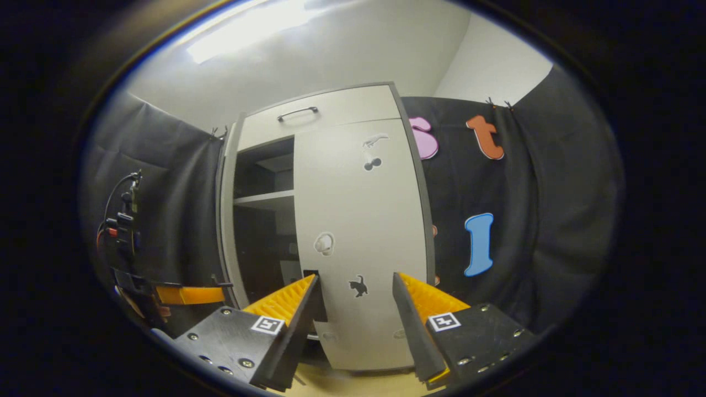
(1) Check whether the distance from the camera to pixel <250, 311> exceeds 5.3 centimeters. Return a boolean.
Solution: True
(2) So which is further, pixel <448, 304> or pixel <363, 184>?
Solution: Pixel <363, 184>
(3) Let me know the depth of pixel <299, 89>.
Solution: 133.5 centimeters
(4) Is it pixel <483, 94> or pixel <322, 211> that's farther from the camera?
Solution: Pixel <483, 94>
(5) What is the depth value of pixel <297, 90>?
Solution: 134.0 centimeters
